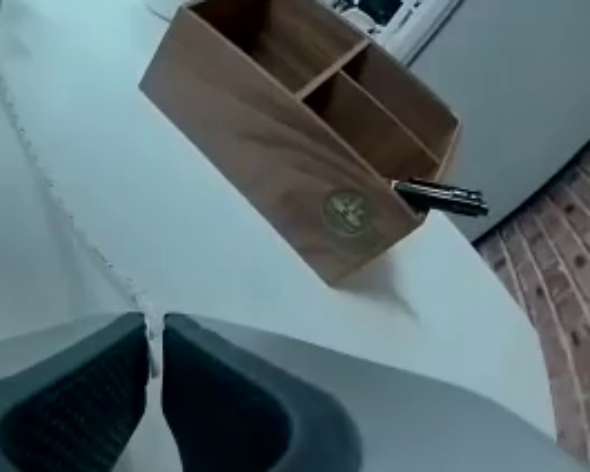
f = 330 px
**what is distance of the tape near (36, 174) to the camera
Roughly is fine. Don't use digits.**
twelve centimetres

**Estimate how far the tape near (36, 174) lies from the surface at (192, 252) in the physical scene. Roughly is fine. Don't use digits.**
nine centimetres

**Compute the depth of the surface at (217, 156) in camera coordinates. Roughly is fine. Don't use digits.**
twenty-two centimetres

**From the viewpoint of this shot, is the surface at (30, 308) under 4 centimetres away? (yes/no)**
no

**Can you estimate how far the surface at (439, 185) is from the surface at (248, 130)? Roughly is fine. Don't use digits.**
eleven centimetres

